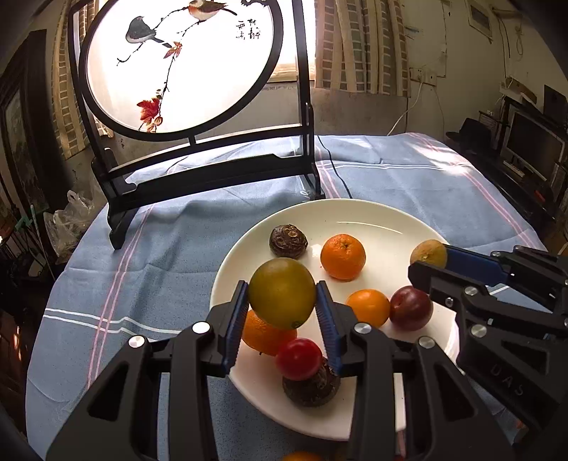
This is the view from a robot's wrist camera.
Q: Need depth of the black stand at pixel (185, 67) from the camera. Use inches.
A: 8.2 in
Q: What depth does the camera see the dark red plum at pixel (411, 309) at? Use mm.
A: 144 mm
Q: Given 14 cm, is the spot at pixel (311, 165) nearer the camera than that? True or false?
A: false
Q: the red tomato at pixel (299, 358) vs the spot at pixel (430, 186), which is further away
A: the spot at pixel (430, 186)
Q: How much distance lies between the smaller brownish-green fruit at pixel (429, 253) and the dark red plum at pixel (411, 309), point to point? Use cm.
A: 5.8 cm
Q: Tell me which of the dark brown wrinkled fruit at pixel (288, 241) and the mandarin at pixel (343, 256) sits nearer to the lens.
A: the mandarin
